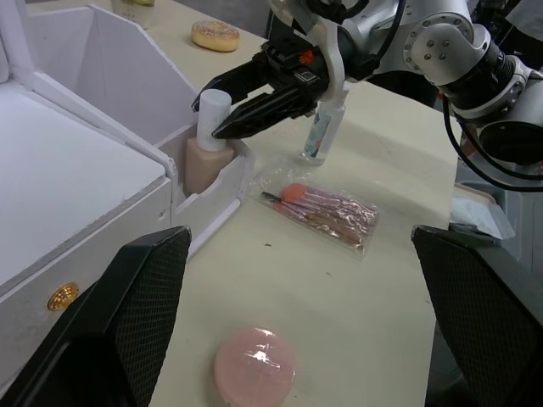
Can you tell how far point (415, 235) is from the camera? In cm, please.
9.7 cm or so.
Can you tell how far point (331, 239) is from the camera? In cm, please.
33.7 cm or so.
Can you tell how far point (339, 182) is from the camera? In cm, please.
41.0 cm or so.
